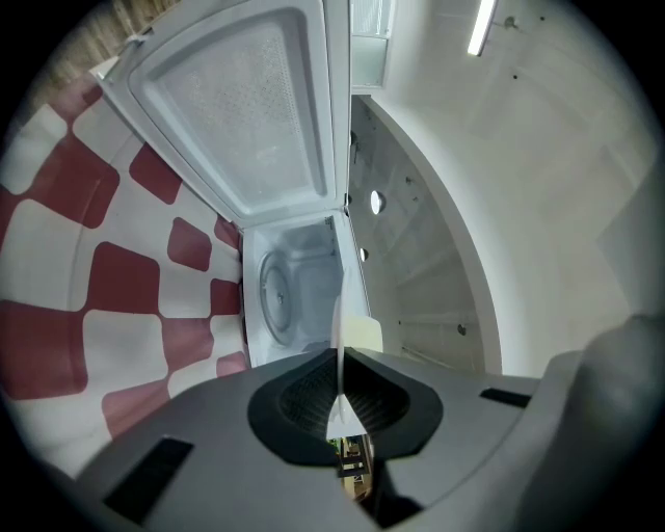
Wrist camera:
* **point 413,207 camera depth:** 3.19 meters
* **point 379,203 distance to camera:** 2.96 meters
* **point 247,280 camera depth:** 0.29 meters
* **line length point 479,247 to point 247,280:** 1.57 meters
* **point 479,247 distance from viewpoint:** 1.03 meters
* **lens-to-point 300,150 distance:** 0.18 meters
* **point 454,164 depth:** 1.32 meters
